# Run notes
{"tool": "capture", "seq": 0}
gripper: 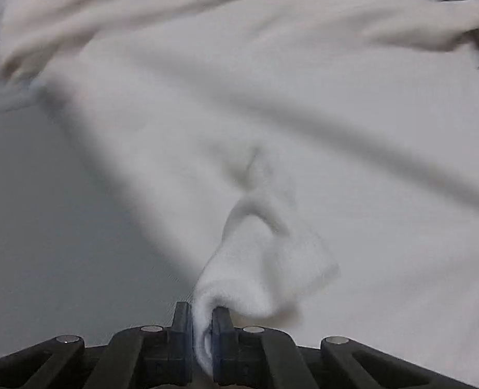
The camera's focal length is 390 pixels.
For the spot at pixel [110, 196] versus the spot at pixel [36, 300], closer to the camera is the spot at pixel [36, 300].
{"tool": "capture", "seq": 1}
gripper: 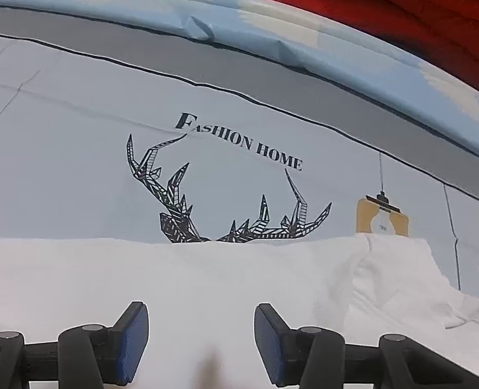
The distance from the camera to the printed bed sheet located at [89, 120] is 13.0 inches.
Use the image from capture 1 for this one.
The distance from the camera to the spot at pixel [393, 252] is 12.2 inches.
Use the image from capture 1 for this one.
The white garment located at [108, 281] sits 9.8 inches from the camera.
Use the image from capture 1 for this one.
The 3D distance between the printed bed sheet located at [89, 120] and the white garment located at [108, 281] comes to 6.3 inches.
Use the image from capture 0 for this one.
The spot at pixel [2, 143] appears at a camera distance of 10.1 inches.
